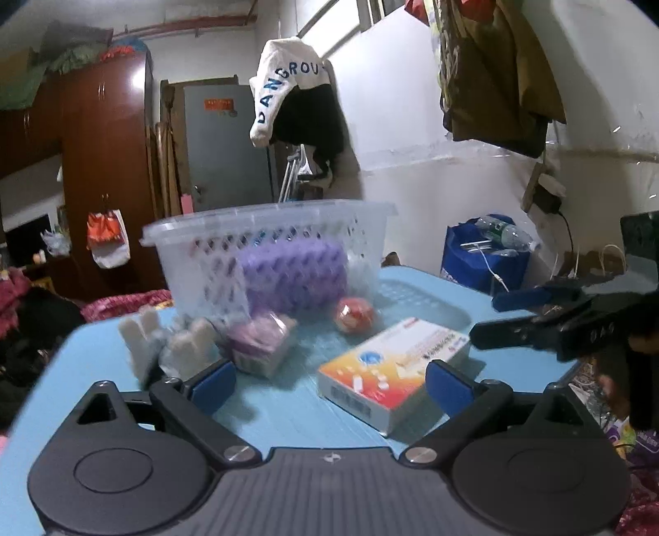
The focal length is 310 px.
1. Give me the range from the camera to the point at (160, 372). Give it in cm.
22.7 centimeters.
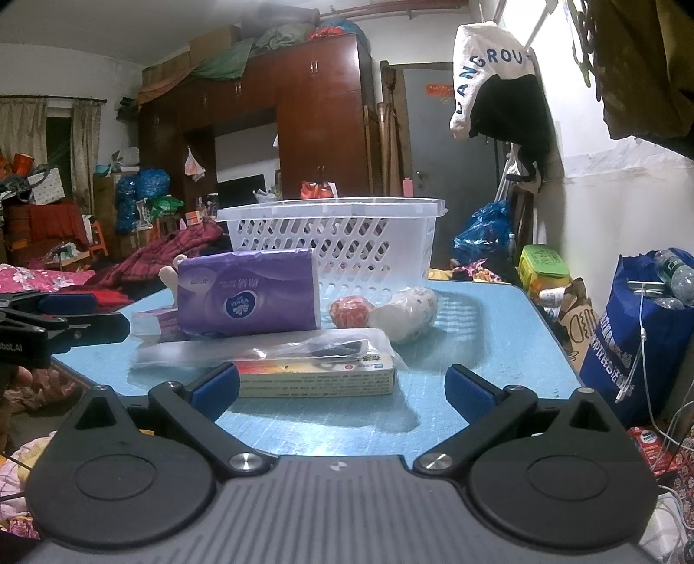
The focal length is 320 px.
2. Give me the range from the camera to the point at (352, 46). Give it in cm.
215.0 centimeters.
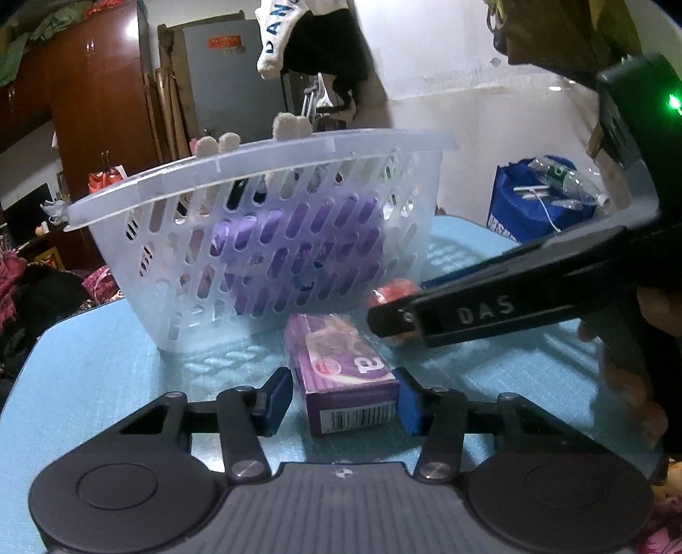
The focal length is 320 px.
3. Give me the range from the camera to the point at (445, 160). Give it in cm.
94.3 centimeters.
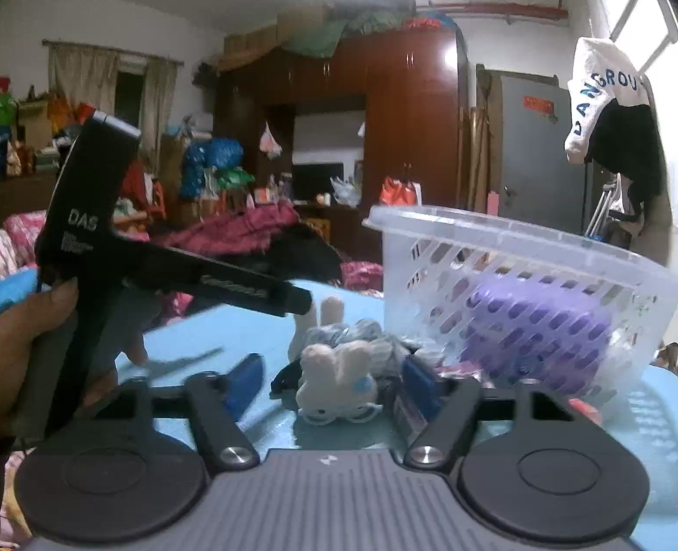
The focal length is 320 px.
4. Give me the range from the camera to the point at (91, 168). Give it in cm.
10.7 centimeters.
